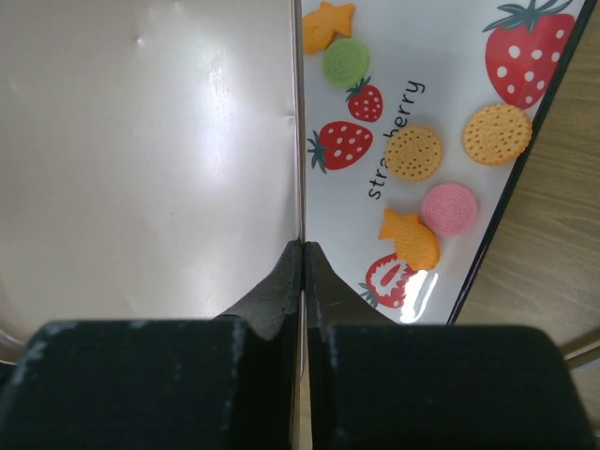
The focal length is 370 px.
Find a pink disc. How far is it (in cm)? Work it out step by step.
Position in the image: (448, 210)
Edge pixels: (422, 209), (477, 209)
Size in the image = 477 − 422 = 55 px
Actual size ≈ 4.3 cm
Depth = focal length × actual size ÷ size in the image = 370 × 4.3 ÷ 55 = 28.9 cm
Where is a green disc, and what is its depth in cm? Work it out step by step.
Position in the image: (347, 55)
Edge pixels: (345, 38), (345, 87)
Size in the image = 87 − 38 = 49 px
Actual size ≈ 4.4 cm
Depth = focal length × actual size ÷ size in the image = 370 × 4.4 ÷ 49 = 33.2 cm
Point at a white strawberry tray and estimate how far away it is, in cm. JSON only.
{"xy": [448, 58], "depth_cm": 30.5}
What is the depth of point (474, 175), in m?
0.29
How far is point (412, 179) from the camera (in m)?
0.31
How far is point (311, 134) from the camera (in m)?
0.36
